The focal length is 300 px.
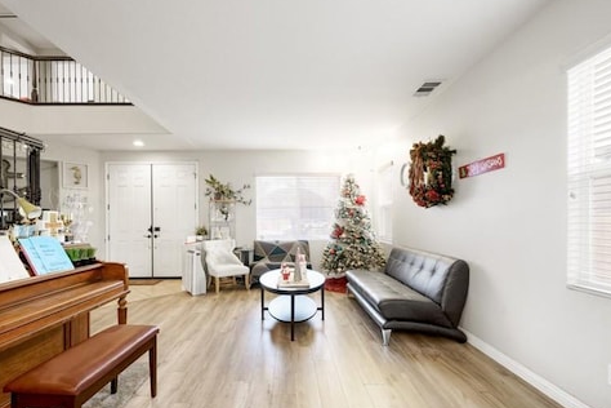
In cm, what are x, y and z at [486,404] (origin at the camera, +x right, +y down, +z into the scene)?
(113, 127, 188)

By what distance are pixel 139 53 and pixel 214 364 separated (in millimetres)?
2636

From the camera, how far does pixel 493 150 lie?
2.65 meters

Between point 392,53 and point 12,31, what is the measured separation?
23.3 ft

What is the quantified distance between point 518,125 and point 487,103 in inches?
17.7

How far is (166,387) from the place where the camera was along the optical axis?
1.99 meters

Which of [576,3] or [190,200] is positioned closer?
[576,3]

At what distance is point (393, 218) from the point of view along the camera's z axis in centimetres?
489

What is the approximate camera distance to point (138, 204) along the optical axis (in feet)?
18.9

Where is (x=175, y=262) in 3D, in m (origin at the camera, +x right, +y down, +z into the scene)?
(-2.60, 1.19, 5.74)

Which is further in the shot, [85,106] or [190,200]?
[190,200]

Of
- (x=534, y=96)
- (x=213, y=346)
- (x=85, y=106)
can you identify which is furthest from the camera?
(x=85, y=106)

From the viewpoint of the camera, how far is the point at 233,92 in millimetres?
3261

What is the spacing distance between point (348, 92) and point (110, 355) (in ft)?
10.2

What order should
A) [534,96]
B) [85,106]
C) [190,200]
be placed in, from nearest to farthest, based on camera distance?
1. [534,96]
2. [85,106]
3. [190,200]

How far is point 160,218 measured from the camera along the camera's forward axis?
19.0ft

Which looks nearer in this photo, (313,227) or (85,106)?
(85,106)

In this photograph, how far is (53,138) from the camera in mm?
4781

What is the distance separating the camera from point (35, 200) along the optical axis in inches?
101

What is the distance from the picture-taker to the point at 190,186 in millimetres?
5884

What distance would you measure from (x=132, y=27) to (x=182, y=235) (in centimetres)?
428

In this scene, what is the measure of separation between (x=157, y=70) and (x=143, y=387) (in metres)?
2.65

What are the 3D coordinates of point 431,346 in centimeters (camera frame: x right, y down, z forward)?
(115, 133, 277)
